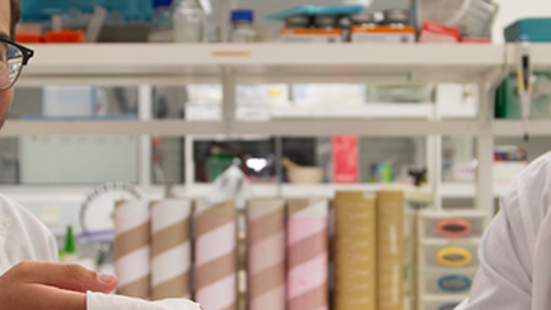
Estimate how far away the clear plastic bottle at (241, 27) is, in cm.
257.0
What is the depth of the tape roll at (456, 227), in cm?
255.9
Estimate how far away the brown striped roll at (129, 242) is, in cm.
246.3
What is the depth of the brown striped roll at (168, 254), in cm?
244.7
